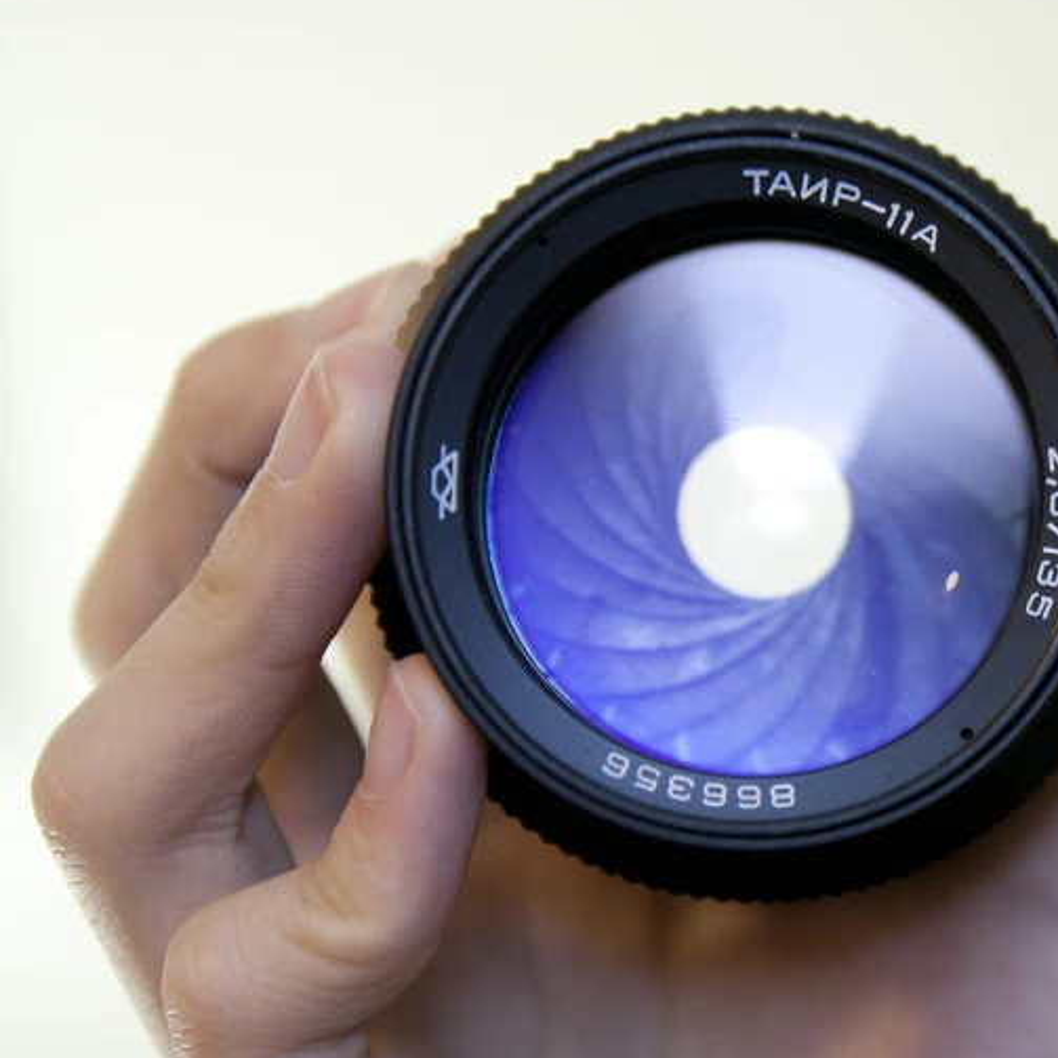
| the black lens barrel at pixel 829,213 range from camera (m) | 0.20 |
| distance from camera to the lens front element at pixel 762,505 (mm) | 207 |
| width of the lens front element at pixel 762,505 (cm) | 5 |
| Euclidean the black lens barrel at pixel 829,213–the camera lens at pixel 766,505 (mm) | 27 |
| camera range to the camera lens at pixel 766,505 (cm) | 21 |
